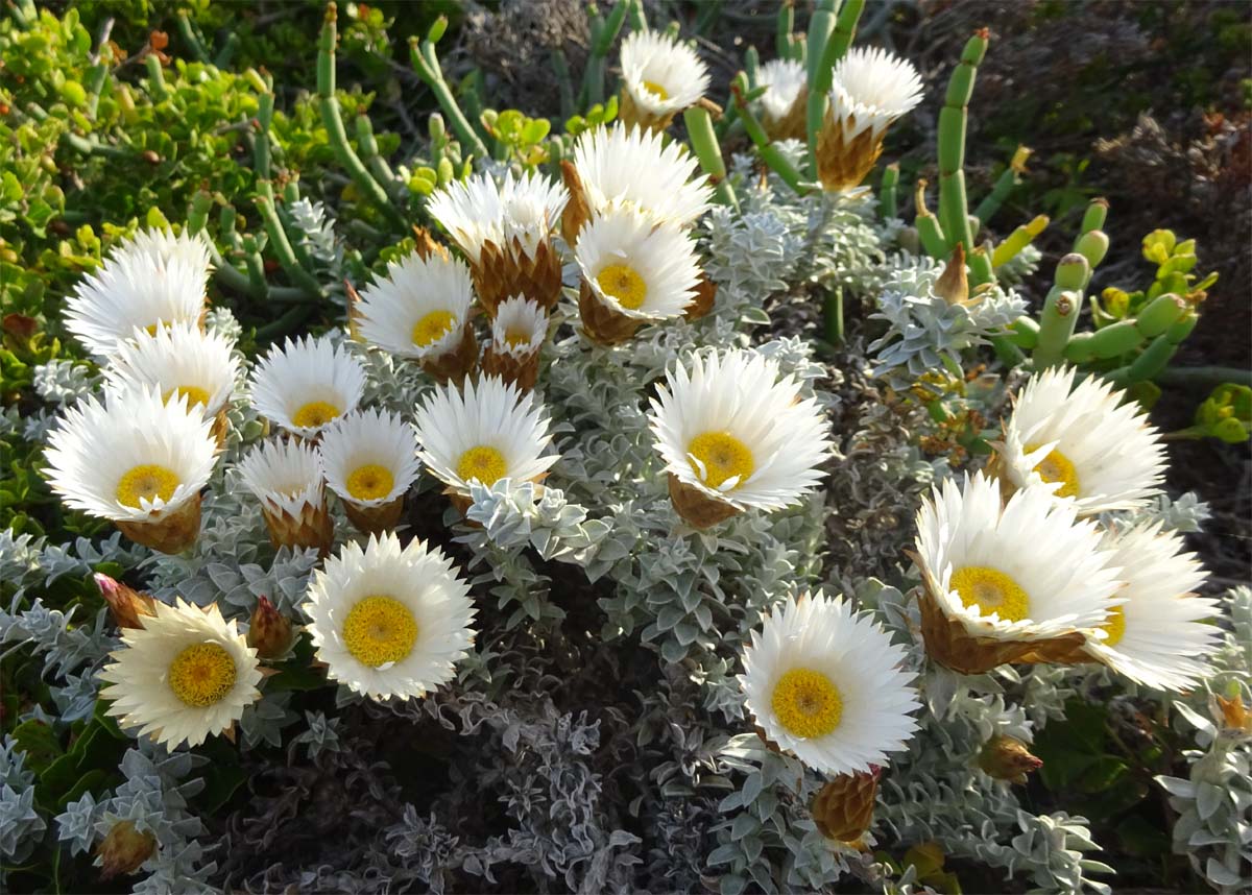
To grasp the white daisy-like bloom seen at <1014, 562>, what opening width is needed? I need it in cm. -> 3.6 cm
Measure the yellow pollen disc seen at <991, 593> for me, longest side. I need it in cm. -> 1.4 cm
Can u tell how long the green succulent stem seen at <957, 144> is
I need it in cm. -> 5.0 cm
how wide would u say the green succulent stem seen at <957, 144> is
I need it in cm. -> 0.6 cm
